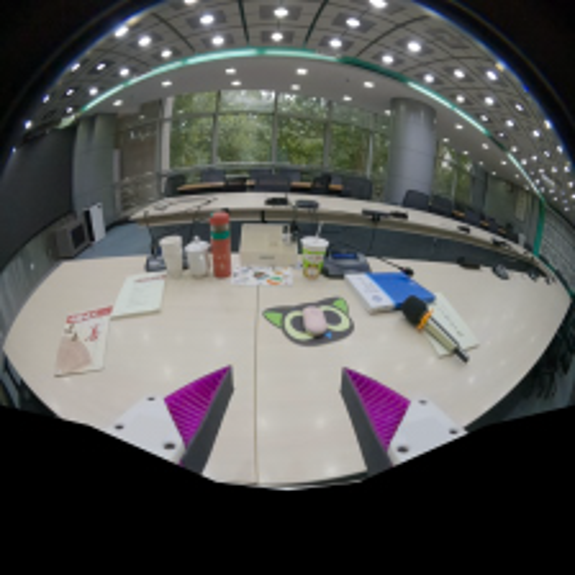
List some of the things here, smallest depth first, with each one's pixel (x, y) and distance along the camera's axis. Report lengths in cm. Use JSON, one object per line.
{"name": "black microphone", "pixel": [419, 314], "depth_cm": 54.9}
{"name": "pink computer mouse", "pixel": [314, 319], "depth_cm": 55.1}
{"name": "green black mouse pad", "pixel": [286, 317], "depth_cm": 60.2}
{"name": "red thermos bottle", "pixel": [219, 222], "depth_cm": 66.2}
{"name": "white lidded mug", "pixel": [170, 245], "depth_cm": 66.7}
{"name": "white lidded mug", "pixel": [196, 252], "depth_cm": 68.9}
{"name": "green white drink cup", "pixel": [314, 247], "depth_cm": 70.9}
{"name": "blue folder", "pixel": [399, 286], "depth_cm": 73.1}
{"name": "sticker sheet", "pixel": [242, 275], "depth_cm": 77.8}
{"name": "beige box", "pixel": [263, 245], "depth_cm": 86.6}

